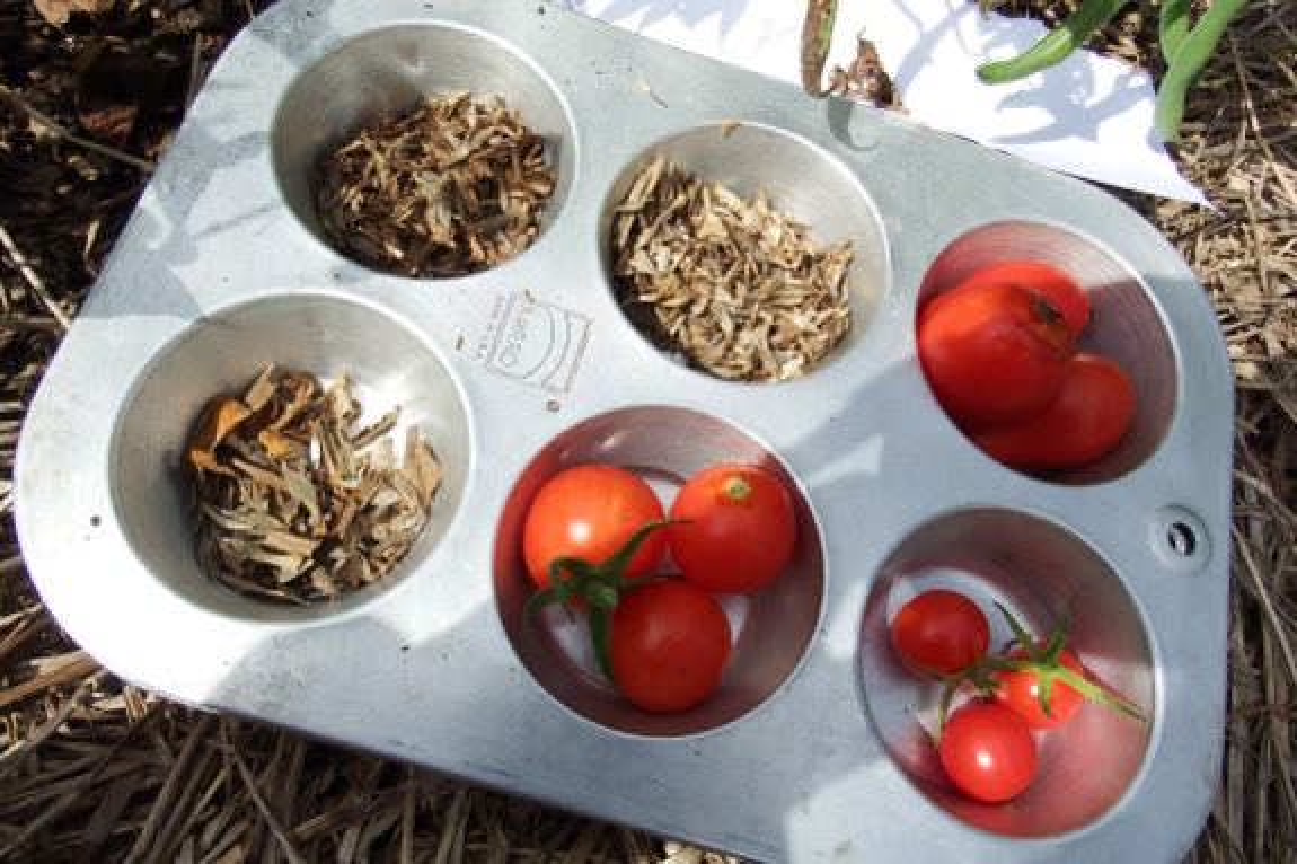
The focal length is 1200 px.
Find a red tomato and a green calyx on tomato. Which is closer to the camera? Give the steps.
Red tomato: pixel (1068, 420), depth ≈ 26.9 cm
Green calyx on tomato: pixel (1029, 666), depth ≈ 24.2 cm
Depths: 24.2 < 26.9
Closer: green calyx on tomato
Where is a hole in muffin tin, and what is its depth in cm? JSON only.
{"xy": [237, 368], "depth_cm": 28.2}
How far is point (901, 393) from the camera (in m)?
0.273
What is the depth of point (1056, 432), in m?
0.272
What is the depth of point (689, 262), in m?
0.295
